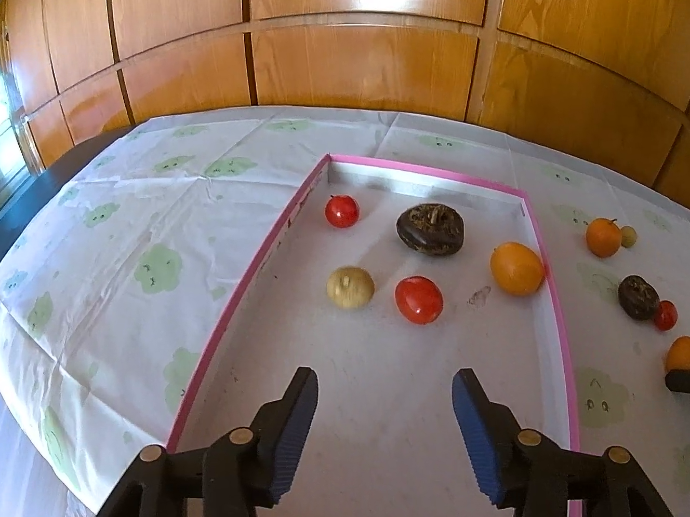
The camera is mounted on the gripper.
### In image pixels, stepping by dx = x of the brownish-yellow fruit near (x=349, y=285) minus x of the orange near (x=517, y=269) moves you which way, left or right?
Left

### Rotate the picture 270 degrees clockwise. Does the orange near (x=517, y=269) end up above or below the brownish-yellow fruit near (x=349, y=285)?
Above

